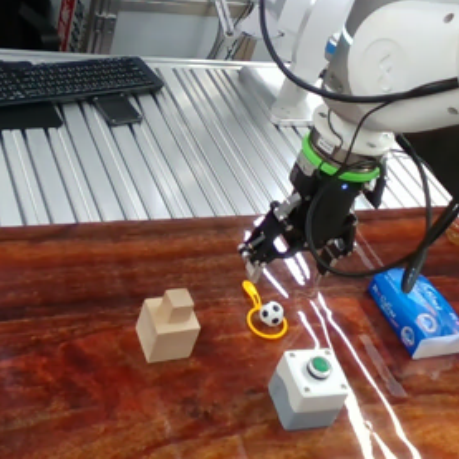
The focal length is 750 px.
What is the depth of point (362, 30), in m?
0.569
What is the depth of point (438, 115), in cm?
53.4
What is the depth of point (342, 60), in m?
0.732
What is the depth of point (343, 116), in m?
0.745
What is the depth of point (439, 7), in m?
0.529
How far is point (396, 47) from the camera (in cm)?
54.1
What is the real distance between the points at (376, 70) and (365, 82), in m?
0.015
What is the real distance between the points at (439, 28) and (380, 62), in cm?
5.4
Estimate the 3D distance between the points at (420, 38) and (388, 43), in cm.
2.6
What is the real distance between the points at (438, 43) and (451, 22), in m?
0.017
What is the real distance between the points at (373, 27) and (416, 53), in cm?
4.4
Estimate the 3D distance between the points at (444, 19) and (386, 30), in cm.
4.5
